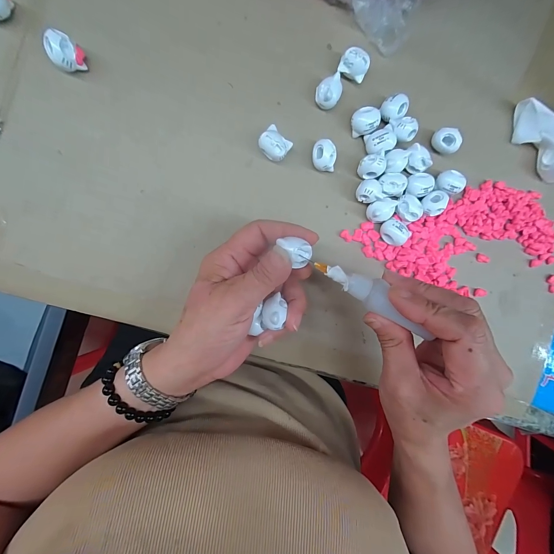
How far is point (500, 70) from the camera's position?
28.8cm

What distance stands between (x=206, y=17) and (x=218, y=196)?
0.151 meters

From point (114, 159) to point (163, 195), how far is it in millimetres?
46

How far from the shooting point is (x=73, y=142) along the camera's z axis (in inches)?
8.91

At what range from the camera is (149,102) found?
23.6cm

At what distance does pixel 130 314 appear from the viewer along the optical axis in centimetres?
24.0

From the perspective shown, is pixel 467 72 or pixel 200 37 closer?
pixel 200 37

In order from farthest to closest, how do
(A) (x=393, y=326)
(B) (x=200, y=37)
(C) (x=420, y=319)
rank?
(B) (x=200, y=37) > (A) (x=393, y=326) > (C) (x=420, y=319)

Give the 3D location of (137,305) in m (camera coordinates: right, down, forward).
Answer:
(-0.121, 0.025, 0.241)

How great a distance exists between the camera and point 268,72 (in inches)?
9.79

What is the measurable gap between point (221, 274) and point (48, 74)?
218 millimetres

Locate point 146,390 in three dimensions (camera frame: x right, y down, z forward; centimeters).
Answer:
(-9.3, 8.1, 19.8)

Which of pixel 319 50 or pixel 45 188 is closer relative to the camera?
pixel 45 188

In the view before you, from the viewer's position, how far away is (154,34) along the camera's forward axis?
23.5cm

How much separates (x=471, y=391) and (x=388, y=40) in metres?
0.305

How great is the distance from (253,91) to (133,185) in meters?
0.134

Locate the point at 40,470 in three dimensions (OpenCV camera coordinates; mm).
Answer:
(-179, 146, 211)

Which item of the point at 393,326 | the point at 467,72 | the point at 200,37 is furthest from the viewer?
the point at 467,72

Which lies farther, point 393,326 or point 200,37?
point 200,37

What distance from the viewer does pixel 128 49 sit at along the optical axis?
233 mm

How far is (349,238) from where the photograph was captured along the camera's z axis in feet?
0.866

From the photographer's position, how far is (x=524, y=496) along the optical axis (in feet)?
2.408

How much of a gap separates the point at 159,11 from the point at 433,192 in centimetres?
28.7
